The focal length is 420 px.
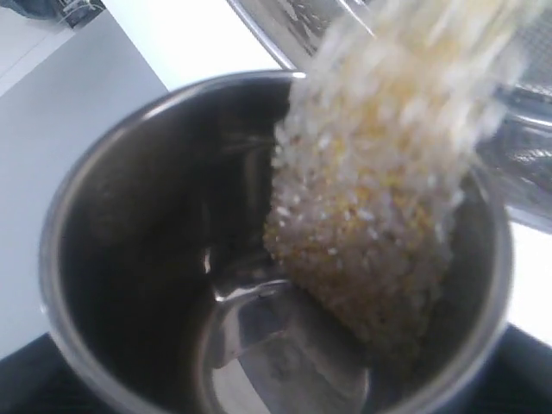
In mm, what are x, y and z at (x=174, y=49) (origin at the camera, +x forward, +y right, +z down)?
(467, -110, -151)

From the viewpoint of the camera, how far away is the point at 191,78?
508 millimetres

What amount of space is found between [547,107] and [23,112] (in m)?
1.28

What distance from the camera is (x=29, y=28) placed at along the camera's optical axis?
7.853 feet

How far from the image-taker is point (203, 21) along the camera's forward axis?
0.35 meters

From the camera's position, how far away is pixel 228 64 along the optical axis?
388mm

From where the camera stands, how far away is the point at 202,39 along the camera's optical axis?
38.6 cm

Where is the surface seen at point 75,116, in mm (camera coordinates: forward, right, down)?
(1074, -500, -178)

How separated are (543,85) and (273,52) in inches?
3.96

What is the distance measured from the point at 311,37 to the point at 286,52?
0.01m

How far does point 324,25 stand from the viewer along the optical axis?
186 mm

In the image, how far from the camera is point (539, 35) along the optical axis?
131 mm

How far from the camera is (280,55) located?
0.18 m

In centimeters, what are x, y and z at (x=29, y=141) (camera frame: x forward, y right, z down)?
(105.0, -60.0, -11.2)

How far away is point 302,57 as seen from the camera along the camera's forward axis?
18.3 centimetres
